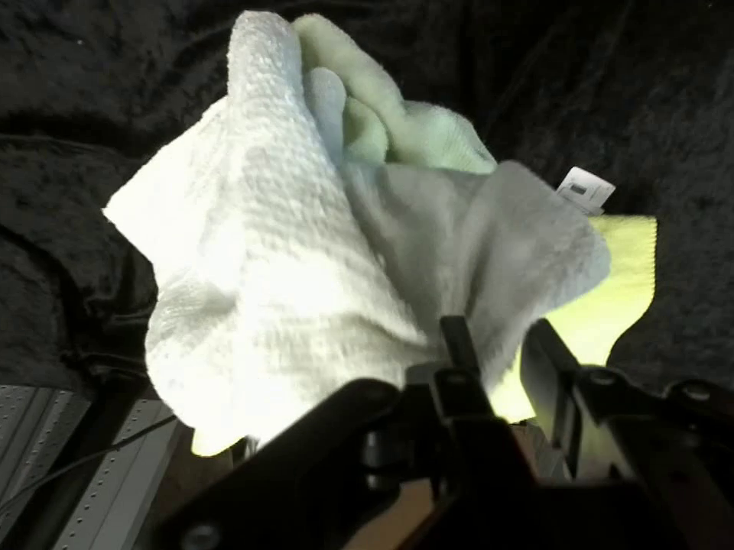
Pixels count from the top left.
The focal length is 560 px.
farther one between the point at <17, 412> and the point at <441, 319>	point at <17, 412>
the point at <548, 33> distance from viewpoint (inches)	11.7
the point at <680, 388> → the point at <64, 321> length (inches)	17.5
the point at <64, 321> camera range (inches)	17.6
